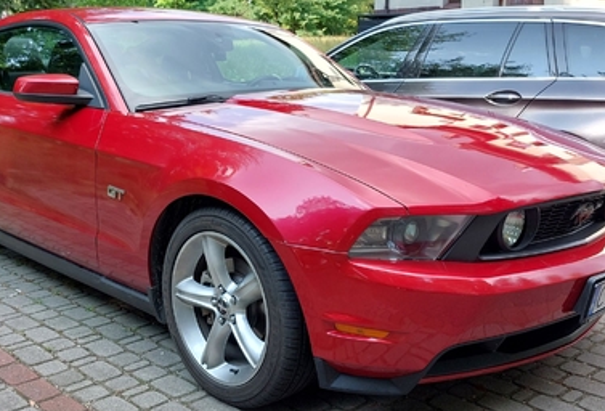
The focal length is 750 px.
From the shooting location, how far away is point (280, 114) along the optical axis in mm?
3291

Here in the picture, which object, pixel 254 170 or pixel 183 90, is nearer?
pixel 254 170

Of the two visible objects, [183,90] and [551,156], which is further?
[183,90]

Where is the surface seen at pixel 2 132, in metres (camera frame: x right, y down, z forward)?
(-1.66, -0.40, 4.15)

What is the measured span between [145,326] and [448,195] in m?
2.00

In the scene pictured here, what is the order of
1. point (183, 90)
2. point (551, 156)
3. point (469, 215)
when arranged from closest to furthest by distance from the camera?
point (469, 215) → point (551, 156) → point (183, 90)

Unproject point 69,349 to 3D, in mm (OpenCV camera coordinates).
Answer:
(-1119, 691, 3599)

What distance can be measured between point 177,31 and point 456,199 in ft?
6.87

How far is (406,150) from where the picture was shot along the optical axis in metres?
2.85

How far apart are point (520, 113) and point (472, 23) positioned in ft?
3.13

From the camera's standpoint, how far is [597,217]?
3119 mm

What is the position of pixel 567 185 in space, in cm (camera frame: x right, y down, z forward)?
(98, -7, 282)

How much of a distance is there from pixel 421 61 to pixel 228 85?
2.75m

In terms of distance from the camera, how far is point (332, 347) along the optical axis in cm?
259

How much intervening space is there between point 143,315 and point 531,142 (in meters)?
2.19

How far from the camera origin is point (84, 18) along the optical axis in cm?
401

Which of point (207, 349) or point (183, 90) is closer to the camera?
point (207, 349)

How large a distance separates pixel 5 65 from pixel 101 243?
1.64 metres

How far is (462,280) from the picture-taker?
98.3 inches

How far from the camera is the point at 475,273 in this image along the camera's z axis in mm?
2538

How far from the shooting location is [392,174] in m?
2.64

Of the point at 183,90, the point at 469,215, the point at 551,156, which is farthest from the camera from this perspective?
the point at 183,90

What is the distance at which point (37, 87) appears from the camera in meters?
3.47
